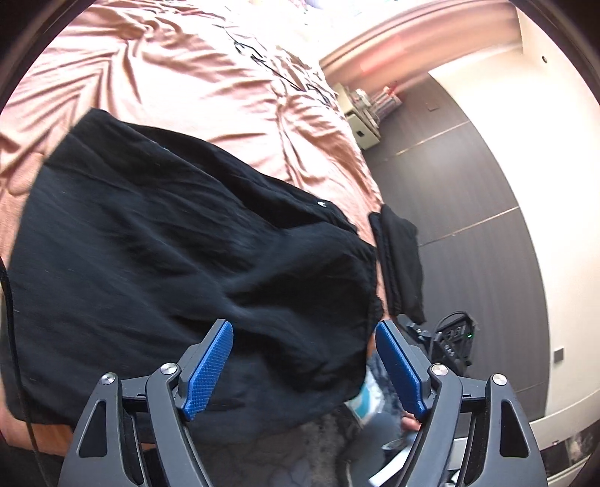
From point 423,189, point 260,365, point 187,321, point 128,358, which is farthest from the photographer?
point 423,189

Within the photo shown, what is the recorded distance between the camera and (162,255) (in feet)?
0.568

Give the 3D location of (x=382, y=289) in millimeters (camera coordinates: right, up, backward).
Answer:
(195, -68, -527)

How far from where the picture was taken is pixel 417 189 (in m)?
1.340

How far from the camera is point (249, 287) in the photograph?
22.6 cm

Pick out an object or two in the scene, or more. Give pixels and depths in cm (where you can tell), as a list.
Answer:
- folded black garment (401, 262): 55.6 cm
- black pants (168, 243): 18.4 cm
- pinkish-brown bed cover (187, 75)

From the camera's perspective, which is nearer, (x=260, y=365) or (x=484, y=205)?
(x=260, y=365)

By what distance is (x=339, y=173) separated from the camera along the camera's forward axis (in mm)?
582

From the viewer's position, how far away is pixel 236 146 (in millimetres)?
317

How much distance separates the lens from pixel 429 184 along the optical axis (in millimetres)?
1285

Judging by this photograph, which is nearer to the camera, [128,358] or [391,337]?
[391,337]

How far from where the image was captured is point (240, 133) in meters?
0.332

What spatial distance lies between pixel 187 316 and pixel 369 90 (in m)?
1.853

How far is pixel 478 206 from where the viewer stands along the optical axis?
1.075m

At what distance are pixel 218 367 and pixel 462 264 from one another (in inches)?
56.85

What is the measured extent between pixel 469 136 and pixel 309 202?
153.8 centimetres

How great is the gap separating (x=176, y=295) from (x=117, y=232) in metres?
0.076

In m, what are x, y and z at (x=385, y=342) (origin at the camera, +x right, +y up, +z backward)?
(0.040, -0.039, -0.100)
